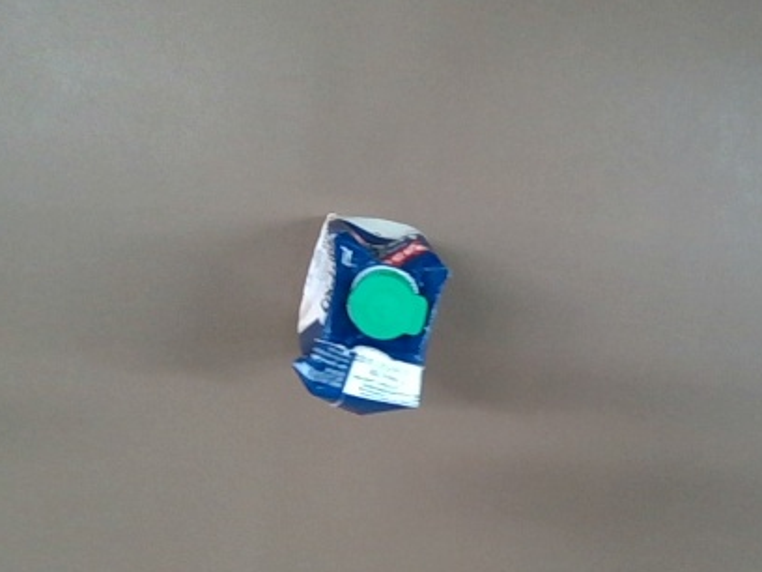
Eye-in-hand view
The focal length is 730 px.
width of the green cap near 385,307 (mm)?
The green cap near 385,307: about 37 millimetres.
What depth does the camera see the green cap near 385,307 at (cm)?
Depth: 33.5 centimetres.
